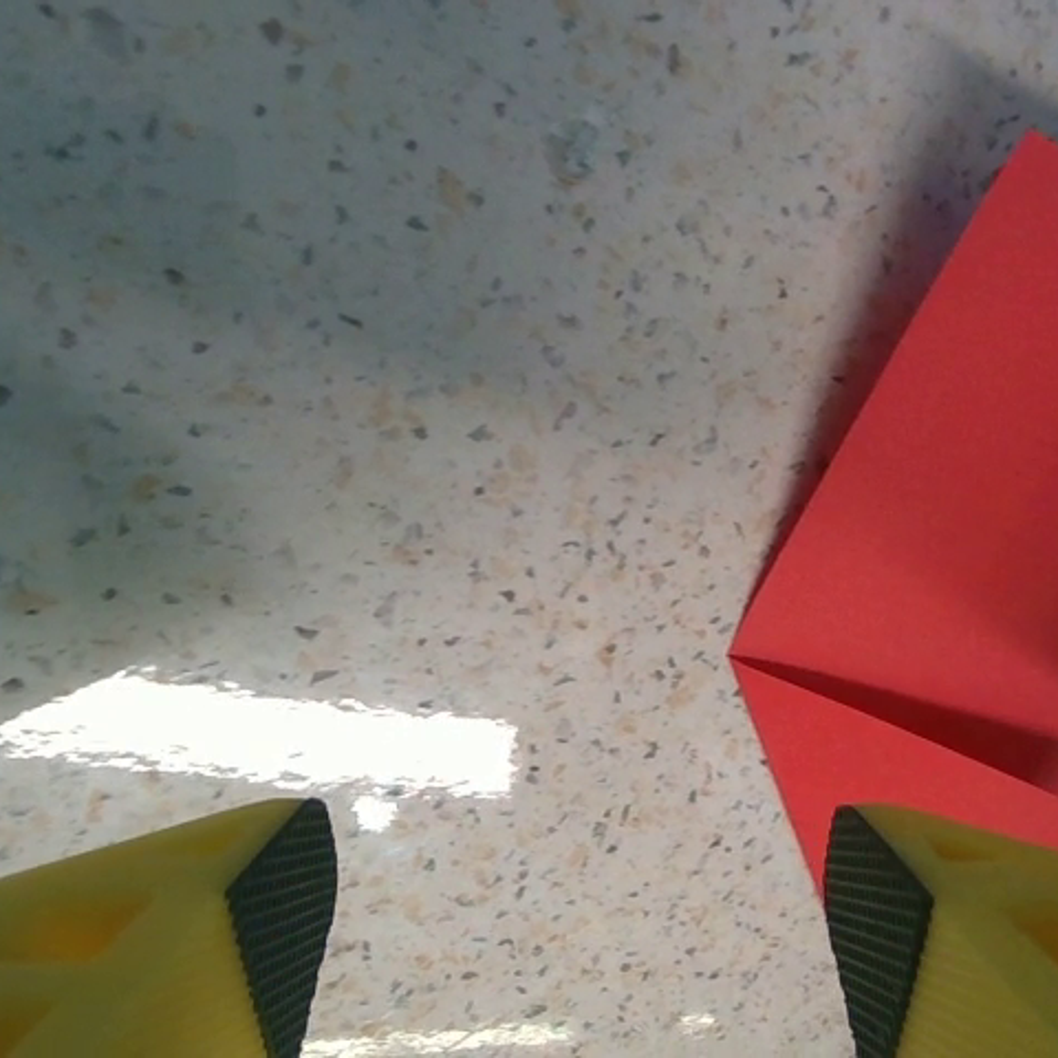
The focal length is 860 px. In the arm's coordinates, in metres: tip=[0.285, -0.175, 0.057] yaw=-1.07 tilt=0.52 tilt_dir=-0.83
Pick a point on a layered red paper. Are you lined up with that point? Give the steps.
Layered red paper: at (1043, 494)
Where the gripper would land: (430, 656)
Offset right in the picture ~ 0.112 m
Offset up in the picture ~ 0.015 m
Picture right, in the arm's axes = (cos(yaw), sin(yaw)) = (cos(-1.07), sin(-1.07)) = (0.480, -0.877)
Picture up, in the arm's axes = (-sin(yaw), cos(yaw)) = (0.877, 0.480)
Move = offset right * picture right + offset up * picture up = 0.112 * (0.480, -0.877) + 0.015 * (0.877, 0.480) = (0.067, -0.091) m
Target = tip + move = (0.285, -0.175) + (0.067, -0.091) = (0.352, -0.266) m
Distance to move = sqrt(0.067**2 + (-0.091)**2) = 0.113 m
Lined up (within 0.02 m)? 0.113 >= 0.02, so no
